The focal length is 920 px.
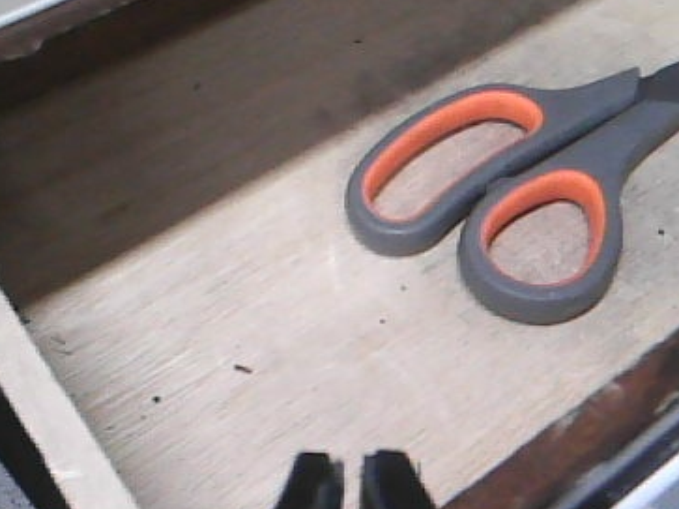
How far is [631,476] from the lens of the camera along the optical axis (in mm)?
156

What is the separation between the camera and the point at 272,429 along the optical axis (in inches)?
8.95

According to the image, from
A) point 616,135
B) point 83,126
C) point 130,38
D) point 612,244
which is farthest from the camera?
point 83,126

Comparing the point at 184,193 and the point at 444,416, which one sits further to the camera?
the point at 184,193

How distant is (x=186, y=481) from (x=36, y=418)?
5.7 centimetres

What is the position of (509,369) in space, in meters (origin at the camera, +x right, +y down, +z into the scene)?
(0.043, 0.029, 0.234)

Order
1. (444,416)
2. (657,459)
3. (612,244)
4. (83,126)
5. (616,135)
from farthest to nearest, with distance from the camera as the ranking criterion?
(83,126), (616,135), (612,244), (444,416), (657,459)

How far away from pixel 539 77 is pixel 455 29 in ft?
0.127

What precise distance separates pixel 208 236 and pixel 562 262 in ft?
0.333

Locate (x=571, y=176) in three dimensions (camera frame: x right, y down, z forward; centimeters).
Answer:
(6.6, -2.2, 26.3)

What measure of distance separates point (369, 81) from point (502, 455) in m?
0.145

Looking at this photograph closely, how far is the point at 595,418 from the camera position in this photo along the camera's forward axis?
14.4 centimetres

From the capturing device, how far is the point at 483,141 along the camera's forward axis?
0.950ft

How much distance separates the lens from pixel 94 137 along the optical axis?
0.301 meters

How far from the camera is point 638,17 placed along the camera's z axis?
32.4 centimetres

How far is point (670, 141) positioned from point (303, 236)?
0.117 metres

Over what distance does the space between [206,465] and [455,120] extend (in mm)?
132

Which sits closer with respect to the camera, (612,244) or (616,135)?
(612,244)

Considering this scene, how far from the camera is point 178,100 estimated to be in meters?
0.311

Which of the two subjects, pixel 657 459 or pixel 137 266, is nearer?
pixel 657 459

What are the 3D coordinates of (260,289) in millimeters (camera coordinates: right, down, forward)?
(-22, 10, 256)

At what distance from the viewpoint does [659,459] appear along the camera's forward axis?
159 millimetres

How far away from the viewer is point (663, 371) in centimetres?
14.9
